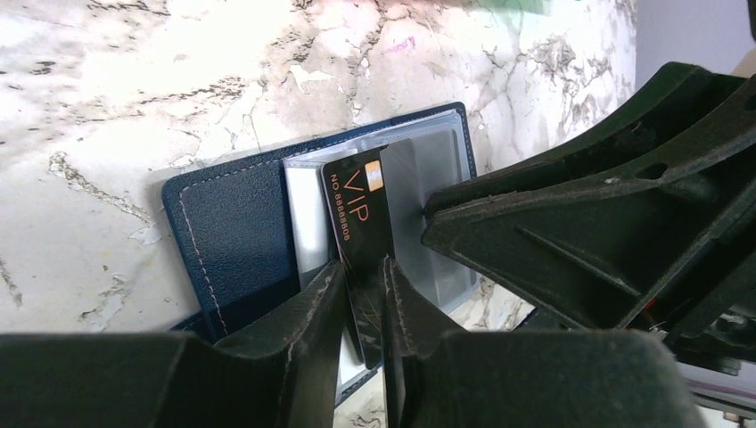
Is the fingertip distance to the navy card holder seen at x=232, y=232 shorter than 40 mm? -> No
you're the gripper. is the black VIP credit card seen at x=361, y=201 less than 11 mm from your fingertips? -> No
